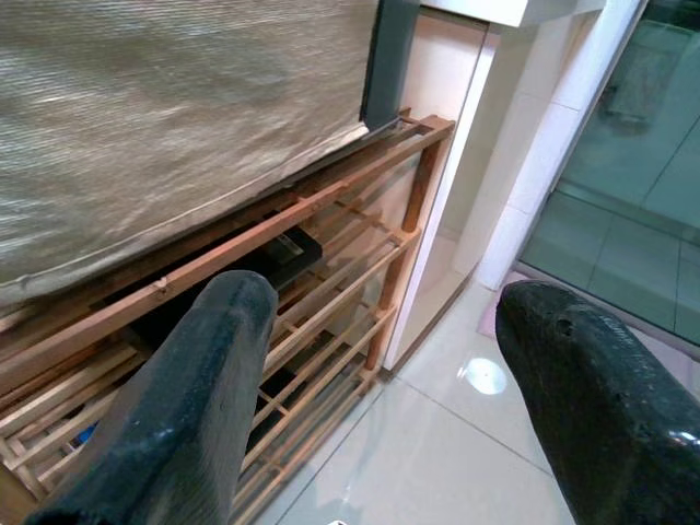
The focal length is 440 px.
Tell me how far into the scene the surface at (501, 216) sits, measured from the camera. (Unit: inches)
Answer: roughly 46.8 inches
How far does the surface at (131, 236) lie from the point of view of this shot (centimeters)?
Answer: roughly 26.7 centimeters
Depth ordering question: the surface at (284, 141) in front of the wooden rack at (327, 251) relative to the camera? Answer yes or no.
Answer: yes
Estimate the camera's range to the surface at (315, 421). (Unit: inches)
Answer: roughly 34.7 inches
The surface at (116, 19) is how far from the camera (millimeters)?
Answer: roughly 205 millimeters
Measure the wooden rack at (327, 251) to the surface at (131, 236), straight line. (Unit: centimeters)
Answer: roughly 40.8 centimeters
